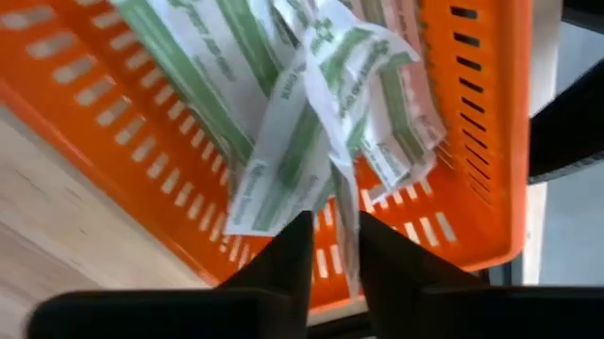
To point right at the orange basket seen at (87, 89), I need to shift 2.8 in to the left and 1.9 in up.
The z-distance from the camera to the orange basket is 3.2 in.
